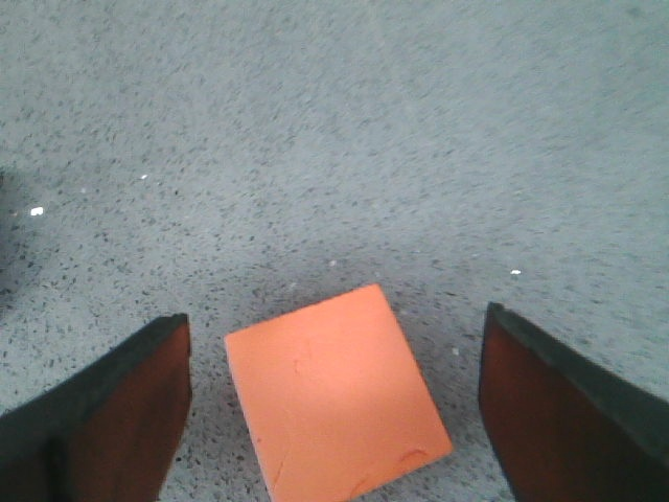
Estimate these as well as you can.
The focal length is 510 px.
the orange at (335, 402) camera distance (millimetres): 170
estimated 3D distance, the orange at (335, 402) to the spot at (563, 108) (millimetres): 255
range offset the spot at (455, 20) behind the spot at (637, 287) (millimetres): 76
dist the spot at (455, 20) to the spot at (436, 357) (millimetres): 234
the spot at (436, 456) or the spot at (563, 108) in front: spot at (436, 456)
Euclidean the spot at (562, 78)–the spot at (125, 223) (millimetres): 286
